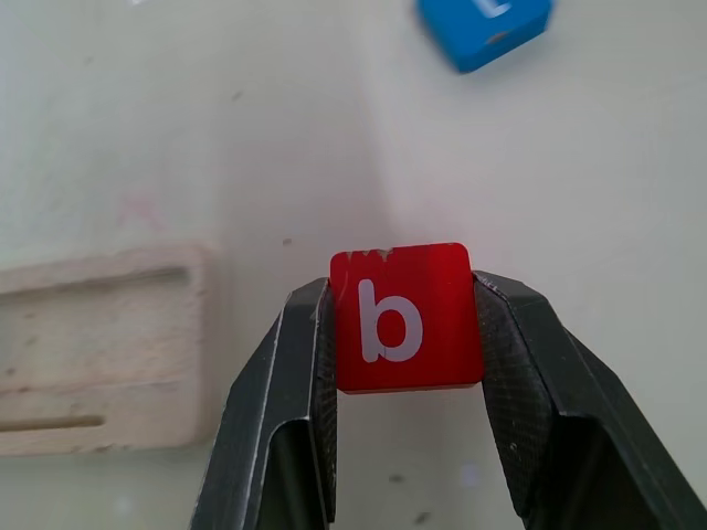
Estimate depth: point (444,36). A rough figure will do. Tell me briefly.
Roughly 0.13 m.

Is the gap between the camera and point (87,281) smaller than 0.07 m?
nope

Would you say point (293,313) or point (242,213) is farther from the camera? Tell me briefly.
Point (242,213) is the farther one.

